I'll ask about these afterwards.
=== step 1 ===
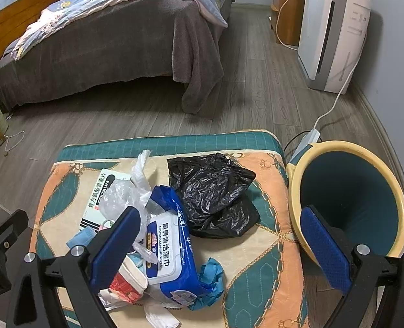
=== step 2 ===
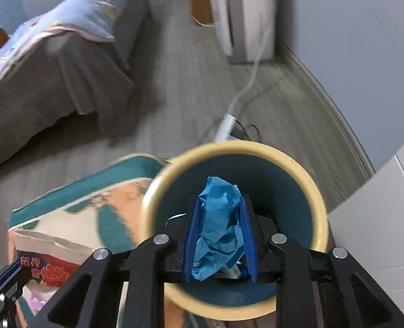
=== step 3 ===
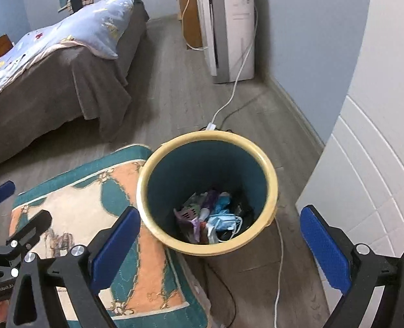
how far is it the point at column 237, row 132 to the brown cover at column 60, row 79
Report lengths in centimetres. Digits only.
80.4
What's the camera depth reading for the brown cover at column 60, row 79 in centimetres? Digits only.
63.5
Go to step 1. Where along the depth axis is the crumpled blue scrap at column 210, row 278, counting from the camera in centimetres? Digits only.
21.5
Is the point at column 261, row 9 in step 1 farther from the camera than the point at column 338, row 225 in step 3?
Yes
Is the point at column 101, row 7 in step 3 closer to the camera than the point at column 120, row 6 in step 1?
No
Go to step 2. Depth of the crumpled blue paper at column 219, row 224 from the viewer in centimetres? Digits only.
11.4
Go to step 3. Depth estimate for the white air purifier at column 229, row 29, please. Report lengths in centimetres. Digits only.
78.5
